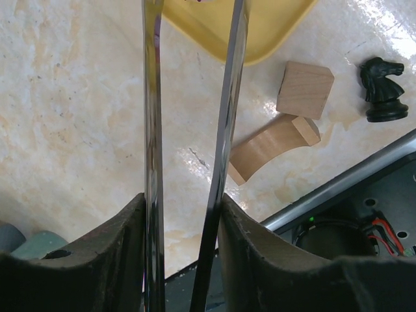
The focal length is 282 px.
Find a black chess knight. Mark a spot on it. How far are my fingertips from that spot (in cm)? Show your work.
Where the fingertips would meet: at (183, 197), depth ≈ 14.9 cm
Black chess knight: at (382, 87), depth ≈ 18.4 cm
Forward = object depth - fingertip depth = 18.4 - 14.9 = 3.5 cm
Right of the fingertips ≈ 13.0 cm
Down from the fingertips ≈ -6.7 cm
Distance = sqrt(forward^2 + right^2 + down^2) = sqrt(3.5^2 + 13.0^2 + (-6.7)^2) = 15.0 cm
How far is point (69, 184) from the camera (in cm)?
33.9
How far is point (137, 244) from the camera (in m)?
0.099
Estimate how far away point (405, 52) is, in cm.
18.3
